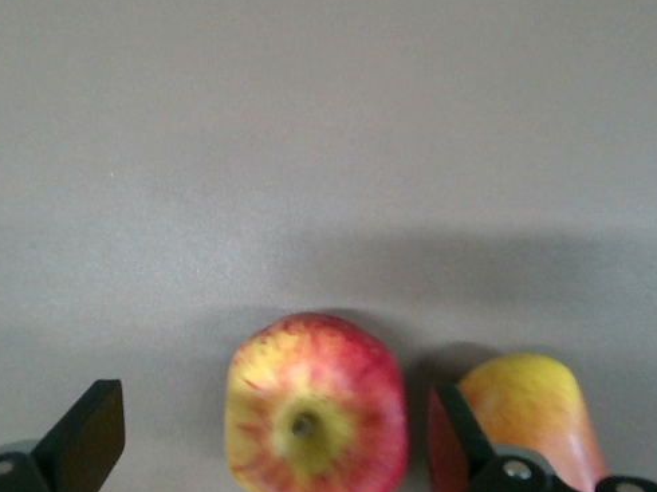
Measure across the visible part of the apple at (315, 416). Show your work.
Actual size ≈ 6.0 cm
Edges: (225, 416), (405, 416)
Size in the image = 405 - 225 = 180 px
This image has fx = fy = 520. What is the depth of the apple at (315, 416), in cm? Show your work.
Distance from the camera = focal length · actual size / size in the image = 520 · 6.0 / 180 = 17.3 cm
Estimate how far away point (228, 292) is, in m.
0.239
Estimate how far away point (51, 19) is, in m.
0.261
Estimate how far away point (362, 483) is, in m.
0.168
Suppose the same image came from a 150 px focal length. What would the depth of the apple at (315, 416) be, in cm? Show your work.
Distance from the camera = focal length · actual size / size in the image = 150 · 6.0 / 180 = 5.0 cm
